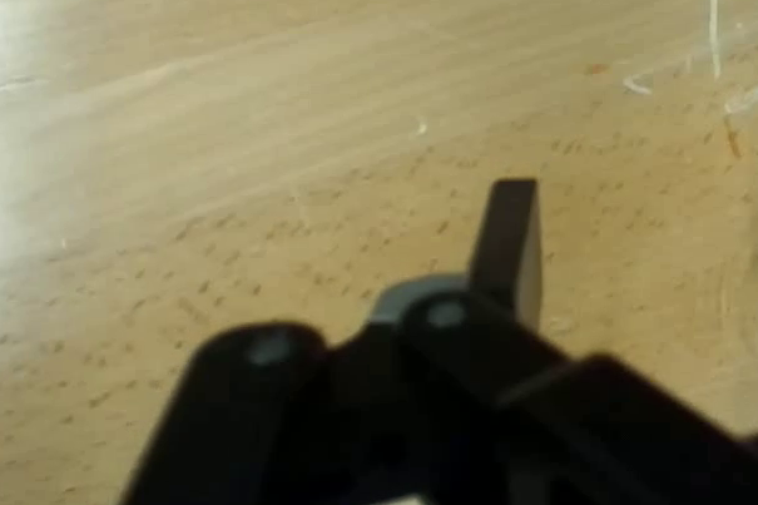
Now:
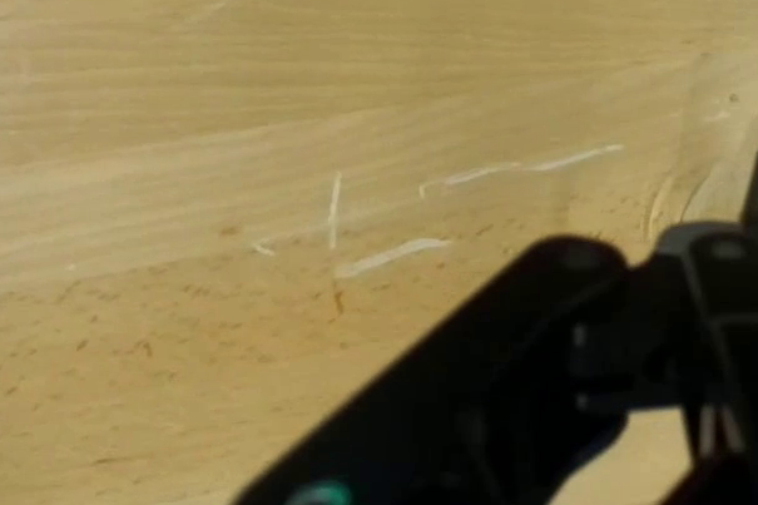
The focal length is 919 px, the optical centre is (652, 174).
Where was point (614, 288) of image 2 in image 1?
on the gripper
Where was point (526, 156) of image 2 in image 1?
out of view
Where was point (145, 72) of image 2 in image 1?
out of view
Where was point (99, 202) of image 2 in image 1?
[444, 47]
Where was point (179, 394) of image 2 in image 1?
[562, 273]
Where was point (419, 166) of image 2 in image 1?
out of view
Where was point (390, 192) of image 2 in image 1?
out of view
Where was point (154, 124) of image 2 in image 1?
out of view
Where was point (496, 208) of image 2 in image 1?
out of view
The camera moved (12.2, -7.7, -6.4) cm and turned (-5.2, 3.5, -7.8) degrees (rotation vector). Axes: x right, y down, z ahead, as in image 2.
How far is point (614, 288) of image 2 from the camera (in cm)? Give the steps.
Same point in image 1: it moves with the camera, so can't triangulate
Depth by eye ≈ 11.8 cm
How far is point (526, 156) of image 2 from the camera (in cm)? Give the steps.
Same point in image 1: out of view, so can't triangulate
Depth by eye ≈ 33.5 cm
